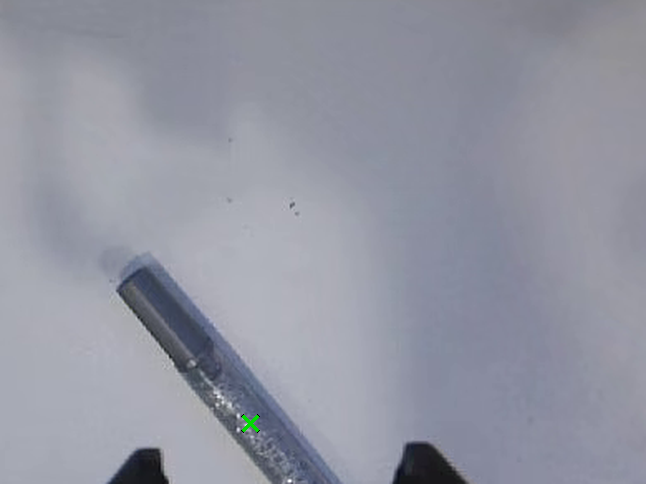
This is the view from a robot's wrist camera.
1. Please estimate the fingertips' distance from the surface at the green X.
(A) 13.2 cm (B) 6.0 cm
(A) 13.2 cm
